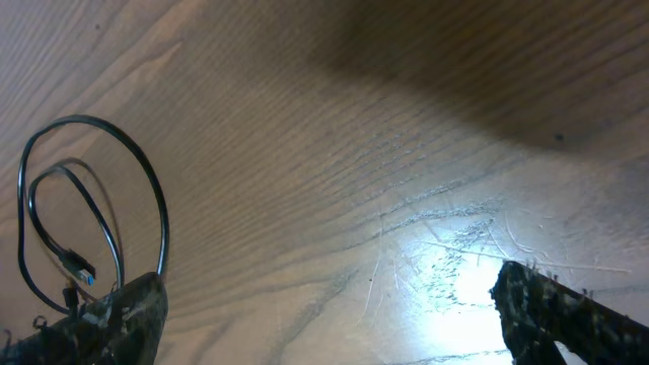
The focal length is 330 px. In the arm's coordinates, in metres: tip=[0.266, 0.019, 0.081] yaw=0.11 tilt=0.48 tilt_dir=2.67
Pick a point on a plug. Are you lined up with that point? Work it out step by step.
Plug: at (79, 268)
Going straight down, the gripper lands at: (390, 219)
Gap right in the picture ≈ -0.295 m
Gap up in the picture ≈ -0.086 m
Picture right, in the arm's axes = (cos(yaw), sin(yaw)) = (cos(0.11), sin(0.11)) = (0.994, 0.110)
Picture up, in the arm's axes = (-sin(yaw), cos(yaw)) = (-0.110, 0.994)
Move = gap right · picture right + gap up · picture up = -0.295 · (0.994, 0.110) + (-0.086) · (-0.110, 0.994) = (-0.284, -0.118) m
Target = tip + move = (0.266, 0.019) + (-0.284, -0.118) = (-0.018, -0.099) m
Distance to move = √((-0.284)² + (-0.118)²) = 0.308 m
Lined up (within 0.02 m)? 0.308 ≥ 0.02, so no
